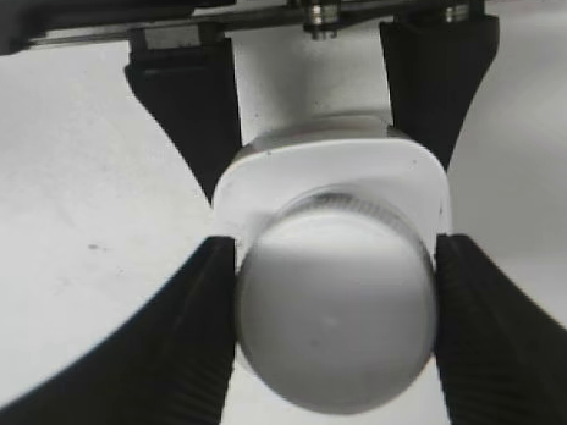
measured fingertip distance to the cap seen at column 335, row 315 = 1.7 cm.
